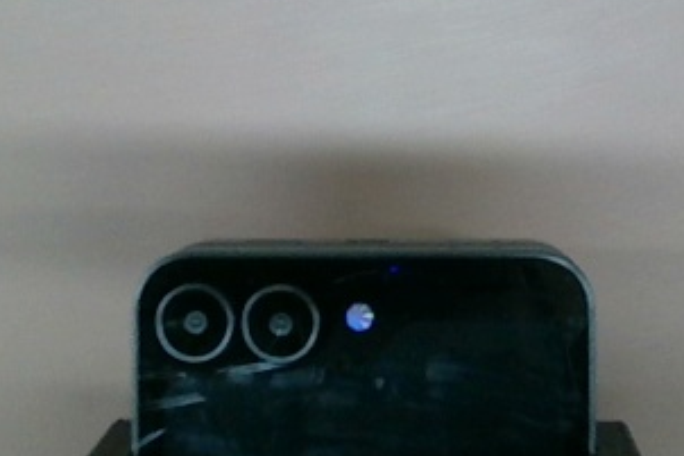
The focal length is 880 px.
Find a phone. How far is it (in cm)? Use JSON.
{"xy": [363, 416], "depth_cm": 13.8}
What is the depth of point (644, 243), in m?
0.211
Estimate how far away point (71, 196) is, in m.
0.211
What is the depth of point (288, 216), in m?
0.211
